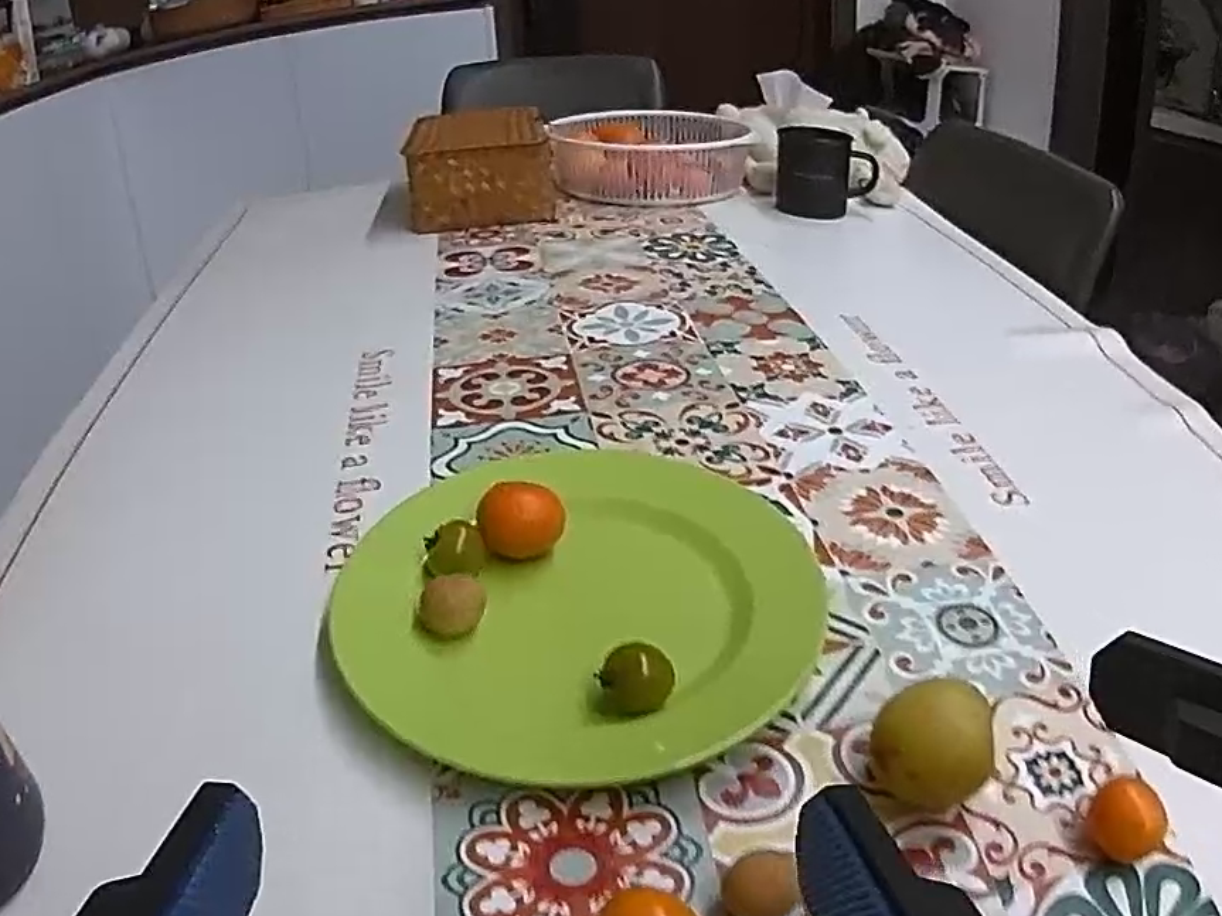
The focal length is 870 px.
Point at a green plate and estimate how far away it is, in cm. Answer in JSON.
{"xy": [724, 599], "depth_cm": 38.7}
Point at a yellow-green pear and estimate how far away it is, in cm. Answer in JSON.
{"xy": [932, 741], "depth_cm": 27.3}
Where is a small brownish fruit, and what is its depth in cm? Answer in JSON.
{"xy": [450, 606], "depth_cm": 37.2}
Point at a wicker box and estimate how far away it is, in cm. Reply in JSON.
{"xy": [479, 167], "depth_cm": 84.2}
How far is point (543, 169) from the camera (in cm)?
85.3
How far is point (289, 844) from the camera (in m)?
0.31
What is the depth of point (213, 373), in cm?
64.5
